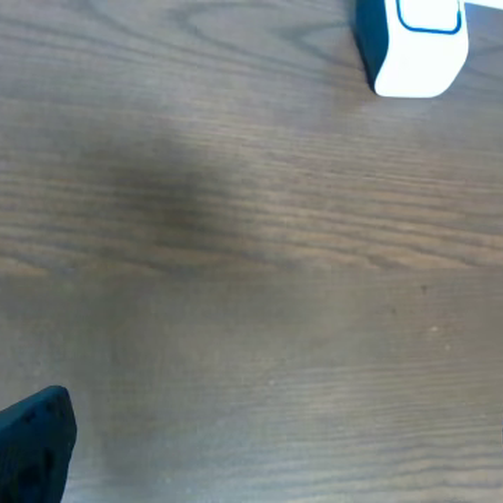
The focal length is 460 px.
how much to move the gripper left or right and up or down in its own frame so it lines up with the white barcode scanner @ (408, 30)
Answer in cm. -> Right: 10.6 centimeters / up: 7.3 centimeters.
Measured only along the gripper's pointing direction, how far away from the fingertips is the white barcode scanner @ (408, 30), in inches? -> 14.9 inches.
